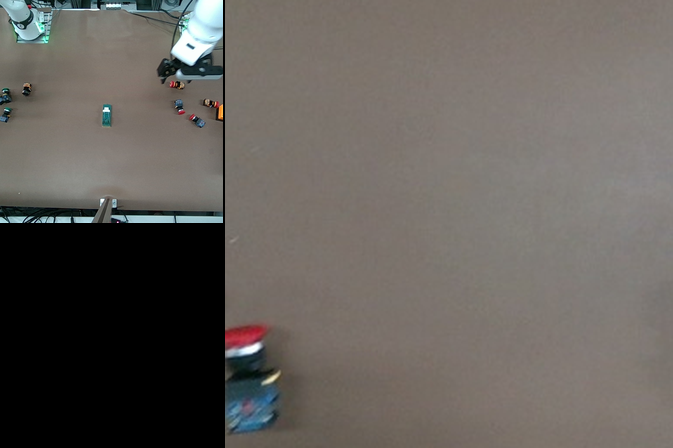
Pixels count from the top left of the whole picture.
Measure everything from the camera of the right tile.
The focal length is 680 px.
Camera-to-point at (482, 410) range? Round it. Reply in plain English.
From the lens, the point at (482, 410) is about 56 cm away.

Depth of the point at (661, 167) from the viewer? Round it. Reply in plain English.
Measured from the camera, the point at (661, 167) is 56 cm away.

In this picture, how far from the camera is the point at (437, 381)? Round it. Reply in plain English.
Relative to the camera, the point at (437, 381) sits at a depth of 56 cm.

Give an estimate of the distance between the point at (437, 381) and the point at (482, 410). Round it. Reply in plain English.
The direct distance between the point at (437, 381) and the point at (482, 410) works out to 4 cm.

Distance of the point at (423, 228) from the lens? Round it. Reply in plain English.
Along the camera's viewing axis, the point at (423, 228) is 56 cm out.

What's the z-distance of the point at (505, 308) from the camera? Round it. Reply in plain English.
Looking through the camera, the point at (505, 308) is about 56 cm away.

